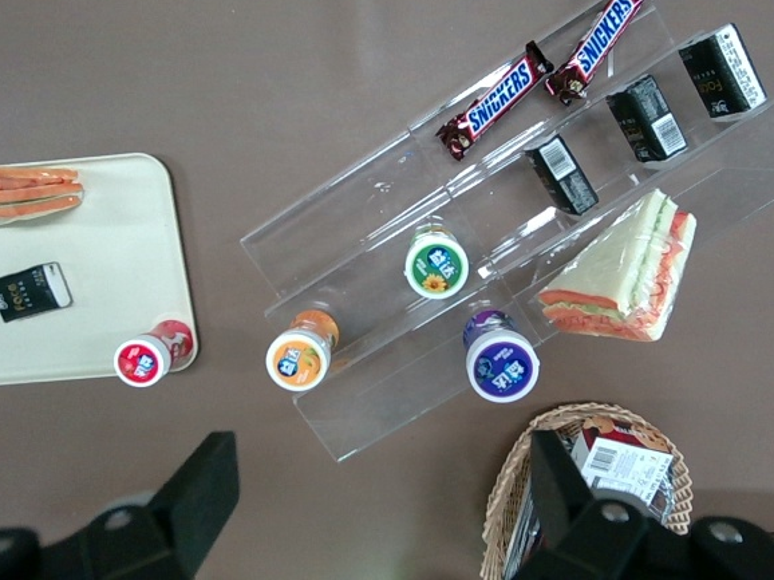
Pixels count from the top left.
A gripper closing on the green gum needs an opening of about 0.05 meters.
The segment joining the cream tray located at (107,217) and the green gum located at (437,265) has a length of 0.43 meters.
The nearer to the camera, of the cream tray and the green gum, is the green gum.
